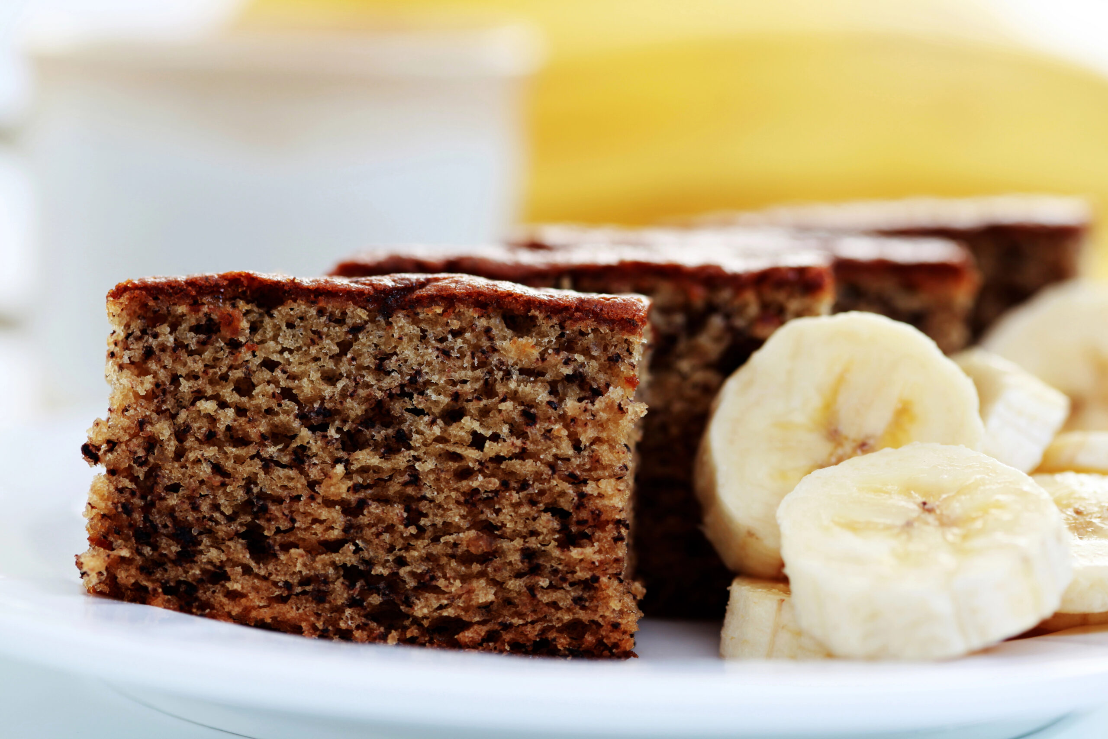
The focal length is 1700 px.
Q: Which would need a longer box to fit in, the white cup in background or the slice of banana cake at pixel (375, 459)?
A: white cup in background
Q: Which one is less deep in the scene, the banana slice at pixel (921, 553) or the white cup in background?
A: banana slice
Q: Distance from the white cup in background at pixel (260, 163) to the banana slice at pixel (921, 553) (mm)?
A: 202
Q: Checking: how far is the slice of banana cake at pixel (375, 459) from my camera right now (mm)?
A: 182
